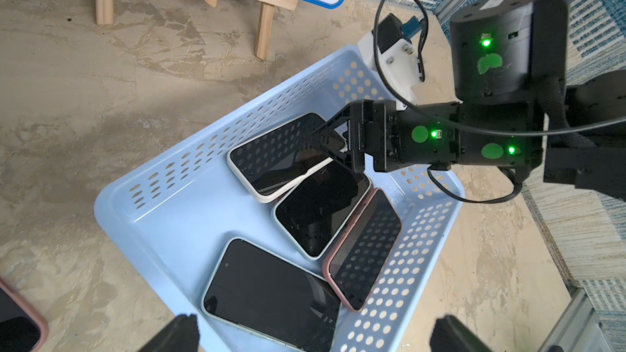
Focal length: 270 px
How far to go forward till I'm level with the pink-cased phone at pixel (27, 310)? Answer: 7.1 centimeters
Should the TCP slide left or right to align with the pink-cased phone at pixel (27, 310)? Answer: left
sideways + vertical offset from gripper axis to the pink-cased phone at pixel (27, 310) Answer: left: 21.2 centimeters, down: 8.2 centimeters
